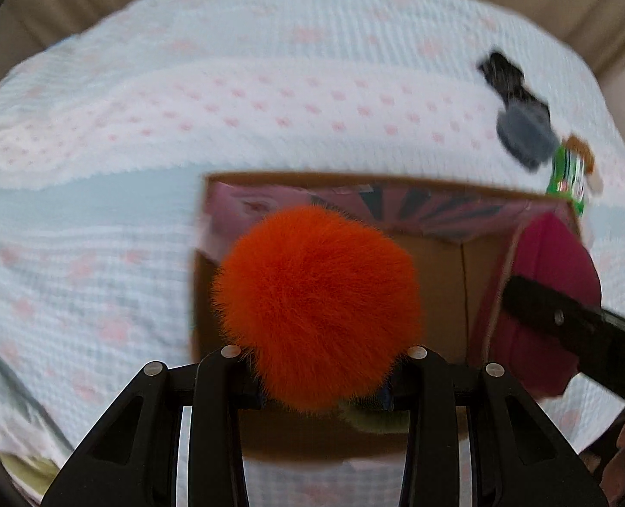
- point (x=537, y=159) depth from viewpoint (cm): 23.6
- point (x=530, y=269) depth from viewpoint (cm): 10.1
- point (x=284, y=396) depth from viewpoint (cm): 7.0
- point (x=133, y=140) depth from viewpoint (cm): 25.7
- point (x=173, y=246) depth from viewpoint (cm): 23.7
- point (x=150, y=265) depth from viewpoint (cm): 23.3
